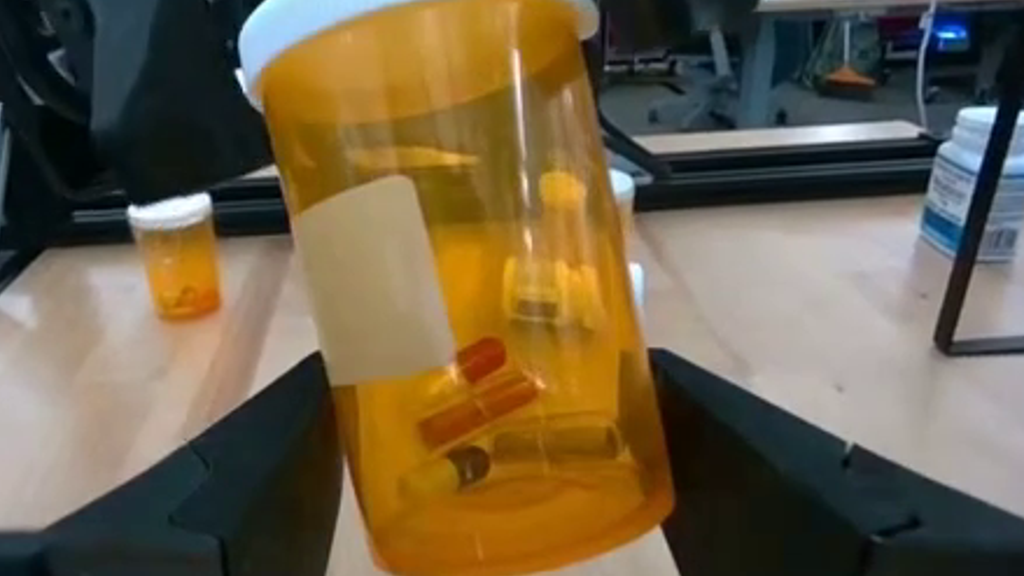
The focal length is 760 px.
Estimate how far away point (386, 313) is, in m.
0.08
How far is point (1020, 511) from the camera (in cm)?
26.8
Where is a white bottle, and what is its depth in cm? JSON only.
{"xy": [957, 162], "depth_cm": 44.0}
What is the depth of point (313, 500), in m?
0.08
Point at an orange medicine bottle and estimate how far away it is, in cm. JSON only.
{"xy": [418, 85], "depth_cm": 8.2}
